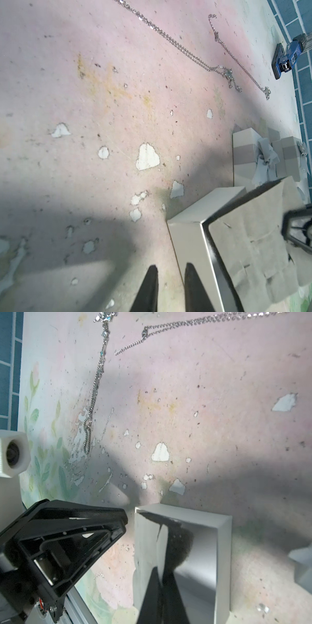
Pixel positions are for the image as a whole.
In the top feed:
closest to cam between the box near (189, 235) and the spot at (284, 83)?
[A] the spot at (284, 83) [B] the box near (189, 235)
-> B
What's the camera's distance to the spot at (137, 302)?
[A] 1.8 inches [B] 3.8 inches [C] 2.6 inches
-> C
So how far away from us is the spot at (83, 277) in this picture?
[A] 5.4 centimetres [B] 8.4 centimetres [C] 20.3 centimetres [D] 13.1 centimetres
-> B
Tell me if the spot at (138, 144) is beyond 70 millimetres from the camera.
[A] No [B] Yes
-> B
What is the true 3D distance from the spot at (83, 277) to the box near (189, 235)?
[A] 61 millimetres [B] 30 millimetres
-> A
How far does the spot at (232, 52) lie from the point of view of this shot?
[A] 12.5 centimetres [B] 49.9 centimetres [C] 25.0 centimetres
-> C
